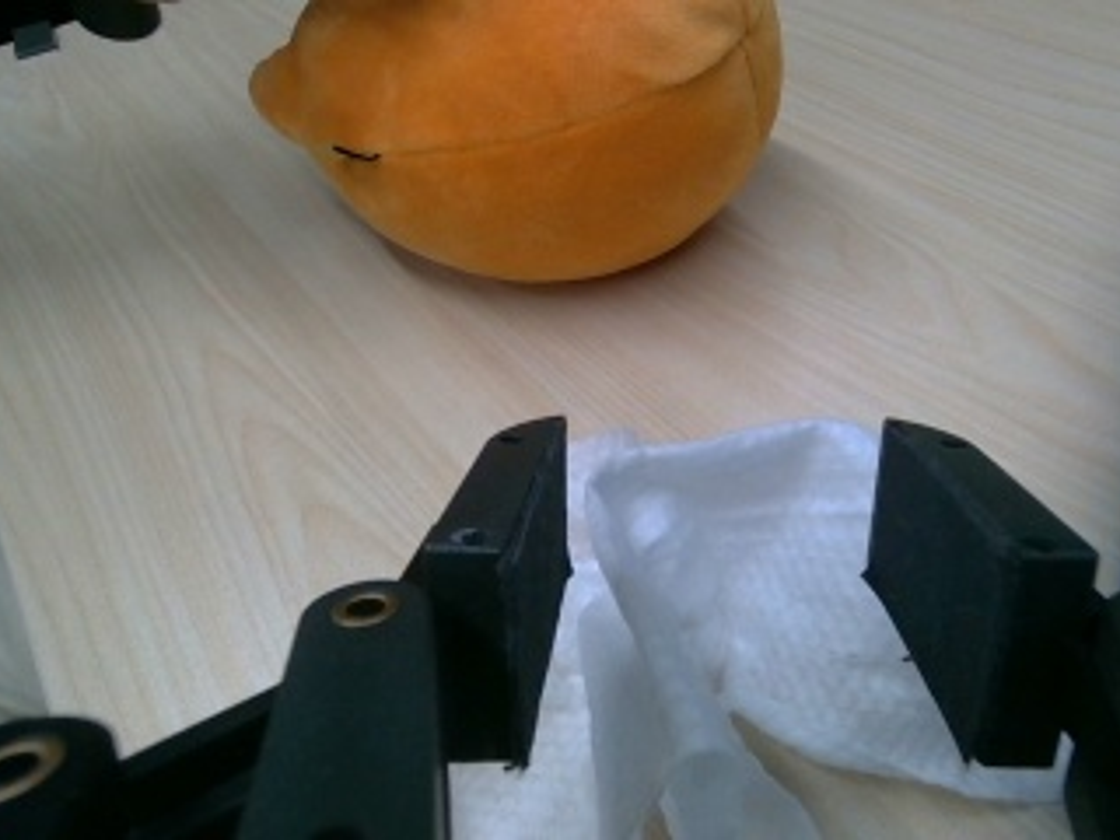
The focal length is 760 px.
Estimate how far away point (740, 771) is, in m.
0.116
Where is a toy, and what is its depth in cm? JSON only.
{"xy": [537, 131], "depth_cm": 18.5}
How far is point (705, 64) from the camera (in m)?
0.185
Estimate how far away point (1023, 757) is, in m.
0.075
